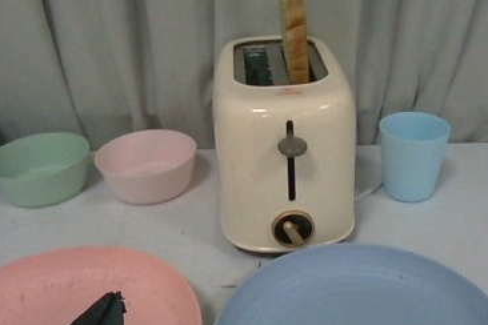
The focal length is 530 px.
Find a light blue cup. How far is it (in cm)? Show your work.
Position in the image: (415, 137)
Opposite edges: (415, 112), (415, 201)
Apparent size = 201 - 112 = 89 px
Real size: about 10.3 cm
Depth = focal length * real size / apparent size = 530 * 10.3 / 89 = 61.3 cm
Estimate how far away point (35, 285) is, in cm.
46.7
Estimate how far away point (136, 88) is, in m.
0.64
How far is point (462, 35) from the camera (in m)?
0.60
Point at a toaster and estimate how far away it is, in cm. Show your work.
Position in the image: (284, 136)
Opposite edges: (216, 144), (355, 144)
Apparent size = 355 - 216 = 139 px
Real size: about 12.5 cm
Depth = focal length * real size / apparent size = 530 * 12.5 / 139 = 47.7 cm
